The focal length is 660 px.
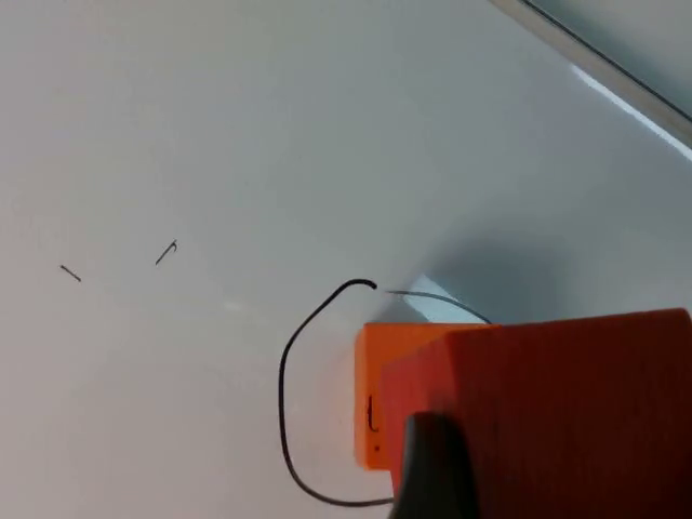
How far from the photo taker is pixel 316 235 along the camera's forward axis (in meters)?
0.283

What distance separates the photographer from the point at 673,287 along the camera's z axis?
29.1 centimetres

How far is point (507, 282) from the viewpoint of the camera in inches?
11.23

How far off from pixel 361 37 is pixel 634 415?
0.234 meters

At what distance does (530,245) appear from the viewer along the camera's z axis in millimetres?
289

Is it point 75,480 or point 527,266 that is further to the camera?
point 527,266

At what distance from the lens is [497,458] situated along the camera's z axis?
11.3 centimetres

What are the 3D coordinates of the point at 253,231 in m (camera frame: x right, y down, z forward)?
(-0.041, -0.017, 0.282)

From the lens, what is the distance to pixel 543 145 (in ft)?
0.983

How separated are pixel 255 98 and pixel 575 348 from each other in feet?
0.703

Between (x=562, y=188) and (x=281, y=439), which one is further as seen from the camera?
(x=562, y=188)

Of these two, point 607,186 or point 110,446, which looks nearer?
point 110,446

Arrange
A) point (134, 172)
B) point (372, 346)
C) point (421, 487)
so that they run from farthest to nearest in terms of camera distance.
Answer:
1. point (134, 172)
2. point (372, 346)
3. point (421, 487)

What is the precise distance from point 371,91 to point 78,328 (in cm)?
16.1

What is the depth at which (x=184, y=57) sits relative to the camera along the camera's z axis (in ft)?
0.974

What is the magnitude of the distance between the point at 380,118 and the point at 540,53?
82mm

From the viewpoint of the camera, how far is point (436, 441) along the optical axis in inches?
4.04

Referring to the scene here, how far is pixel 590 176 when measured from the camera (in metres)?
0.298

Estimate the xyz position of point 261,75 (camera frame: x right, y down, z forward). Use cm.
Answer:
(-4.0, -8.8, 29.7)

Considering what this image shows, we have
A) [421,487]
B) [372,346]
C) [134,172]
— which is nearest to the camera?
[421,487]

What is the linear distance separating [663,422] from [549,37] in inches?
9.47

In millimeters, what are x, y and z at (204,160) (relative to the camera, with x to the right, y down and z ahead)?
(-63, -48, 287)
